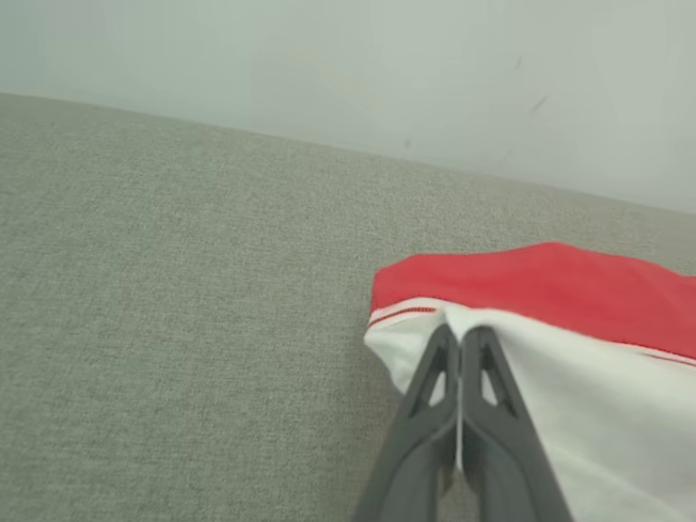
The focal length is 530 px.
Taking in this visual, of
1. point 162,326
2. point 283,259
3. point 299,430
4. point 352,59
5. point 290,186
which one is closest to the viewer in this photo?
point 299,430

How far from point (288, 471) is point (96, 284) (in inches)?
4.48

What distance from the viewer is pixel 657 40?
0.447m

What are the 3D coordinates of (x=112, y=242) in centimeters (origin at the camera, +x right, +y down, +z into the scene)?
(-10.1, -0.8, 25.1)

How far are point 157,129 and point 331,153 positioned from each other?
0.349 feet

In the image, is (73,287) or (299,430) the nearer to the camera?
(299,430)

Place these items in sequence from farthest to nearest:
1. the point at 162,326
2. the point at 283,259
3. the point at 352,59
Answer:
the point at 352,59 → the point at 283,259 → the point at 162,326

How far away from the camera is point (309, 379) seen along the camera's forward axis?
200 mm

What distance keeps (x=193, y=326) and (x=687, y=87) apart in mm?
508

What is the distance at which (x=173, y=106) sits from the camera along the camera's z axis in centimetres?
52.6

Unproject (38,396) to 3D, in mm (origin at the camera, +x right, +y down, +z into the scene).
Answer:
(-100, 45, 188)

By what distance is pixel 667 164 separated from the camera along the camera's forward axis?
20.42 inches

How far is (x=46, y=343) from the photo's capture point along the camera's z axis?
0.204 meters

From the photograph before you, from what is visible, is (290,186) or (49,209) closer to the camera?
(49,209)

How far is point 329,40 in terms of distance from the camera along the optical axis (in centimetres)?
47.8

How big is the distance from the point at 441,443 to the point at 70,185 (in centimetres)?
26.3

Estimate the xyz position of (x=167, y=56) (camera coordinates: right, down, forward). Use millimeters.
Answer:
(-156, -180, 499)

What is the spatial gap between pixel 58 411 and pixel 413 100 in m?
0.410

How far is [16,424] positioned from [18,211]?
0.388 feet

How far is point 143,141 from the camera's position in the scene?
1.087 feet

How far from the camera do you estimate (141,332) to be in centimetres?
21.2

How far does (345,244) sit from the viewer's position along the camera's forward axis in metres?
0.266

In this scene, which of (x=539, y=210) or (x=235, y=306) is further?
(x=539, y=210)
